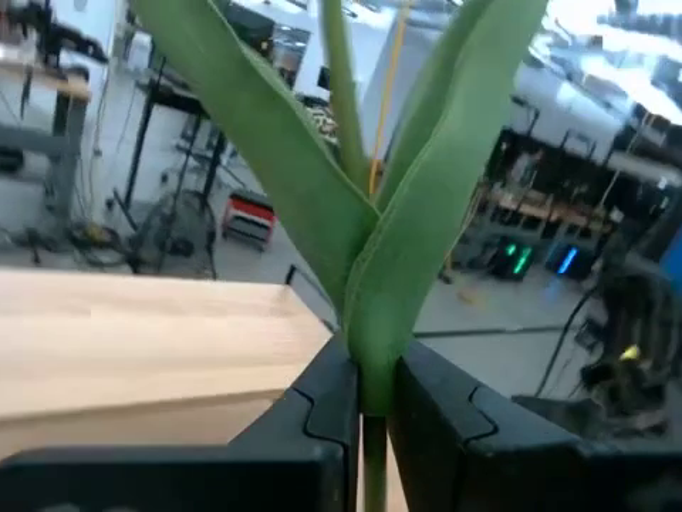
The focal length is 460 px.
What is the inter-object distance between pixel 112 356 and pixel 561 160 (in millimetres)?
5173

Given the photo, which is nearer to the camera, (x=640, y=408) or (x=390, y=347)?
(x=390, y=347)

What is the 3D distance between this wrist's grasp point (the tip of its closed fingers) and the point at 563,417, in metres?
0.379

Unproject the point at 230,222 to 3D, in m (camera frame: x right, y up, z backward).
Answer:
(-0.846, 0.255, -3.497)

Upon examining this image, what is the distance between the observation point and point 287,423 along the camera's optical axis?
6.3cm

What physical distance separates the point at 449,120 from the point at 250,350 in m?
0.396

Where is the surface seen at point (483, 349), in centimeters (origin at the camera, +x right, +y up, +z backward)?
(101.5, -66.5, -331.7)

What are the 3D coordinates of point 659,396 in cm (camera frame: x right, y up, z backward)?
(27.1, -11.9, -39.8)

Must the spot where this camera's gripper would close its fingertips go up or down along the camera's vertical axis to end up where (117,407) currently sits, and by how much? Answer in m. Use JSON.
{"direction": "down", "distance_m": 0.091}

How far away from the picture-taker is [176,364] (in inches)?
15.42

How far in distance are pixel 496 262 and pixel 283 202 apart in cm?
535.5

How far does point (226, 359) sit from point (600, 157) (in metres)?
5.246

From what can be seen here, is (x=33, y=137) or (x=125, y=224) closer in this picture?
(x=33, y=137)

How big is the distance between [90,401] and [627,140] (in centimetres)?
547.0

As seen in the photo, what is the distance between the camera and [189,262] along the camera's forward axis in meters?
2.429

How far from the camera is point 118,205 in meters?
3.064

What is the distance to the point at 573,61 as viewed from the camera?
14.639 feet

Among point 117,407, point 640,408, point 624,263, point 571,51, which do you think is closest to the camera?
point 117,407

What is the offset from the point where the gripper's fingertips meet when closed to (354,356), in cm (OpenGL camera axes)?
(-0.3, 0.1, 2.3)

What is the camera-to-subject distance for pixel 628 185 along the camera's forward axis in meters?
4.861

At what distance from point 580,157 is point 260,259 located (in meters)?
3.526

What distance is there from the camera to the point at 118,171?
3301 mm

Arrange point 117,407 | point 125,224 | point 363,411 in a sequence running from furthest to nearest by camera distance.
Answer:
point 125,224
point 117,407
point 363,411

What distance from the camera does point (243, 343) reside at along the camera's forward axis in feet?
1.515

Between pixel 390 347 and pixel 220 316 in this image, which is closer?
pixel 390 347

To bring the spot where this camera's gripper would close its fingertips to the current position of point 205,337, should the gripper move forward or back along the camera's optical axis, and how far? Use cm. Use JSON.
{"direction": "forward", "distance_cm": 33.6}

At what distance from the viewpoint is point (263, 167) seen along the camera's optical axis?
0.314 ft
